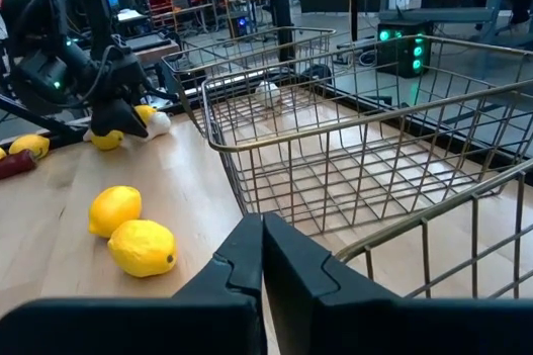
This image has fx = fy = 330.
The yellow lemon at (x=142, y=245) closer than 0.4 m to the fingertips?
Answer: Yep
